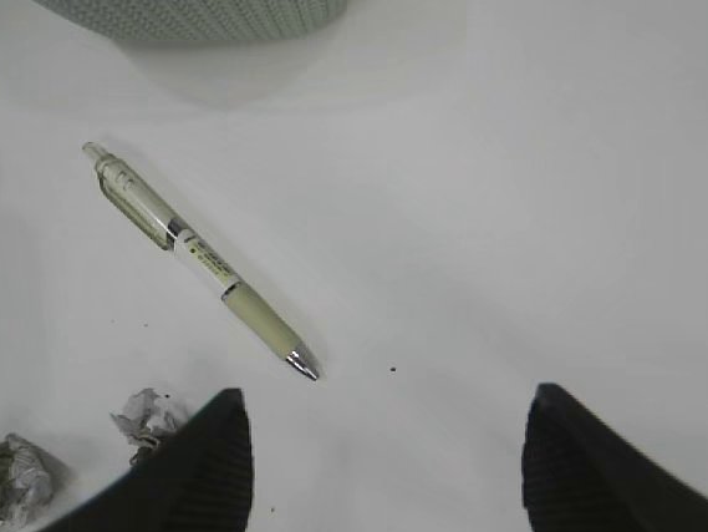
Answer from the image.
> In the frame, are the jaws right or left of the pen at [128, 192]?
right
> Pick the beige grip at [244, 302] as your reference: is the pen at [128, 192] to the left or to the right in the frame?
left
> Image-space vertical direction needed to move the pen at [128, 192] onto the beige grip at [244, 302]: up or down?
down
